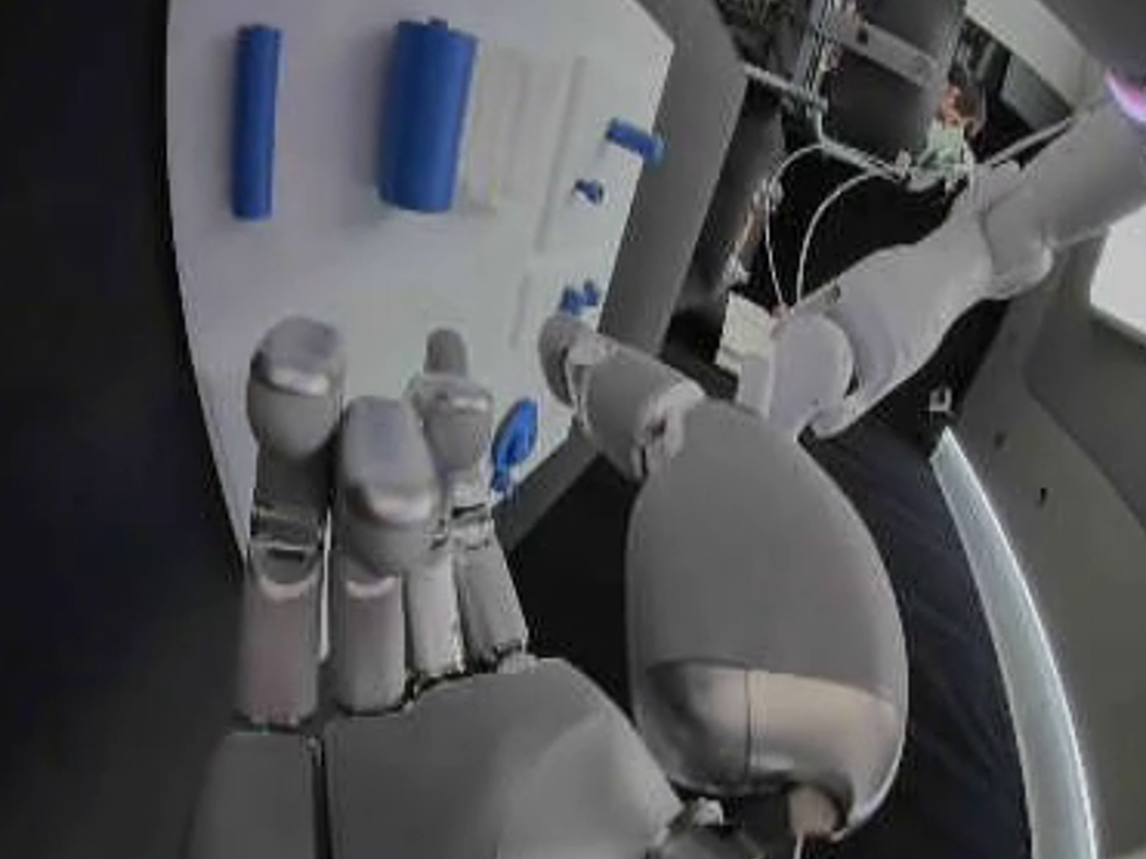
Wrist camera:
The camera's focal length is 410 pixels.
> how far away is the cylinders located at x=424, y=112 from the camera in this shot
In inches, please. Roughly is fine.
Close to 5 in.
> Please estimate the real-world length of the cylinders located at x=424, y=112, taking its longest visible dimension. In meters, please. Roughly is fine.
Probably 0.06 m.
